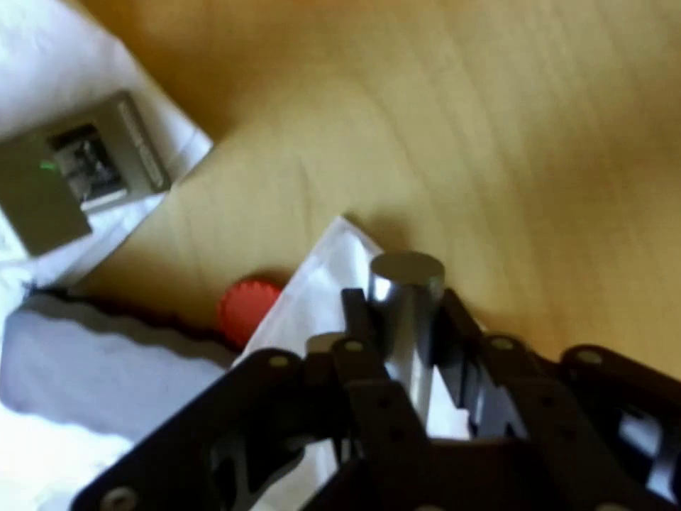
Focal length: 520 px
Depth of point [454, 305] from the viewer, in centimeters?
Roughly 15.3 centimeters.
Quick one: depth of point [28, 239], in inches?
Somewhere near 5.3 inches.
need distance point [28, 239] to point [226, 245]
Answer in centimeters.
Close to 7.3 centimeters.
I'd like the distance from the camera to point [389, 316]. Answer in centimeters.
Its depth is about 14.9 centimeters.
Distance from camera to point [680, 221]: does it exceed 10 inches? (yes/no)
no
